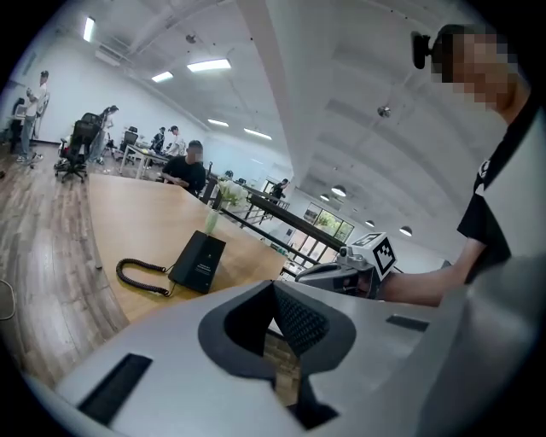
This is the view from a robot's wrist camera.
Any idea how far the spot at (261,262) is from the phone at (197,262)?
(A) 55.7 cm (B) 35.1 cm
B
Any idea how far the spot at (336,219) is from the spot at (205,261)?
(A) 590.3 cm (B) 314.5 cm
A
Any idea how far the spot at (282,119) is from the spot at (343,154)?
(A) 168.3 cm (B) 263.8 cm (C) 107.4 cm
B
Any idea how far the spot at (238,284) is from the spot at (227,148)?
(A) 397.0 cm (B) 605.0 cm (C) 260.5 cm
B
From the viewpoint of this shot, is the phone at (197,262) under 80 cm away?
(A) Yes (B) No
A
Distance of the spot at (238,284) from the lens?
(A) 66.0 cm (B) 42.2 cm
B
